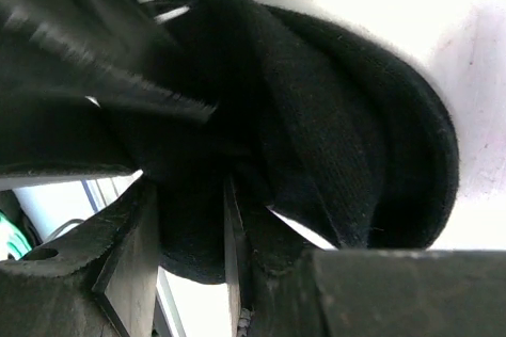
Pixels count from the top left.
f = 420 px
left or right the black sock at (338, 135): Right
